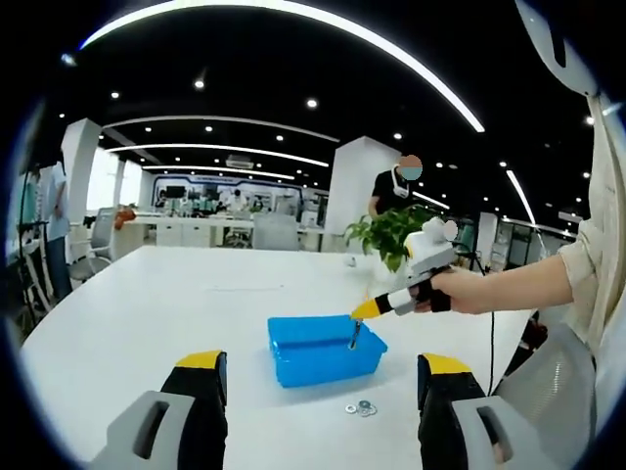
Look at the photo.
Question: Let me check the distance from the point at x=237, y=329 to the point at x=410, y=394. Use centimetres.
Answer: 32.6 centimetres

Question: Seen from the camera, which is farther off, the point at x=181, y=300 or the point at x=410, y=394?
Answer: the point at x=181, y=300

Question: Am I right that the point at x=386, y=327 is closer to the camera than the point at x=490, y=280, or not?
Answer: no

